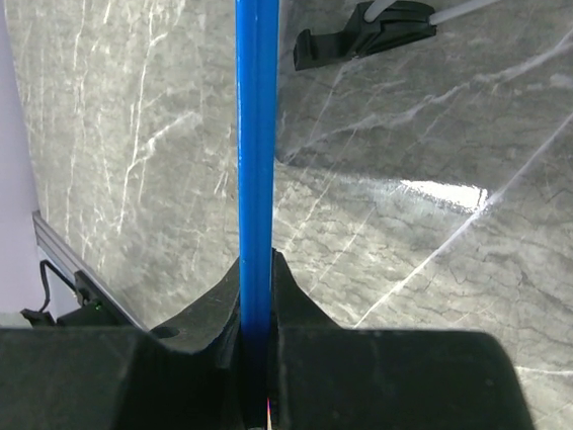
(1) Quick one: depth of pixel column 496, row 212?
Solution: Roughly 194 millimeters.
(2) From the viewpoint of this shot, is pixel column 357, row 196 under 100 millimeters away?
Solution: No.
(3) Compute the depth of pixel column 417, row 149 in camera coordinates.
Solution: Roughly 211 millimeters.
